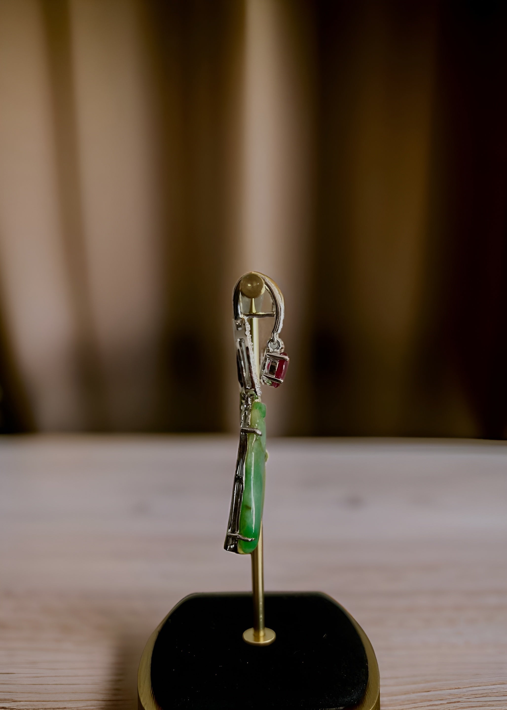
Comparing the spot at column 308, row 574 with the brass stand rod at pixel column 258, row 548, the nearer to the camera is the brass stand rod at pixel column 258, row 548.
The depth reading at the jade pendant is twelve centimetres.
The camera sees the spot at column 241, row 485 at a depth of twelve centimetres.
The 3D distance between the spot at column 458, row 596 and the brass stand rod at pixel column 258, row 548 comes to six centimetres.
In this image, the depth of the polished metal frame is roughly thirteen centimetres.
